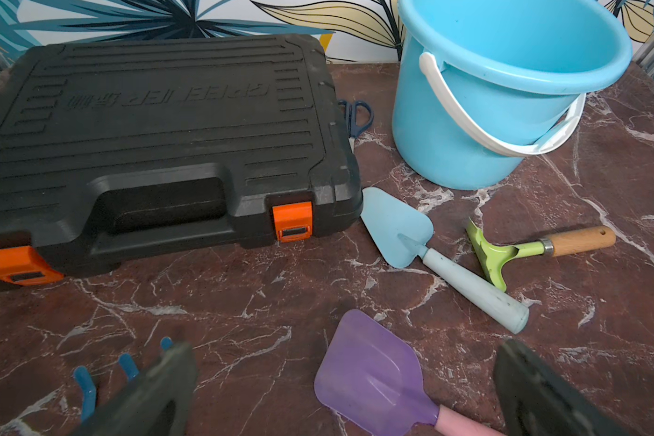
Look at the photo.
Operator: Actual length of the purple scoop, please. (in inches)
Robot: 4.0 inches
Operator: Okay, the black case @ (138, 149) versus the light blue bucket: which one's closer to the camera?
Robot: The black case
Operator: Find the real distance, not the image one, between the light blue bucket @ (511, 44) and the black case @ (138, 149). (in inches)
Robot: 17.4 inches
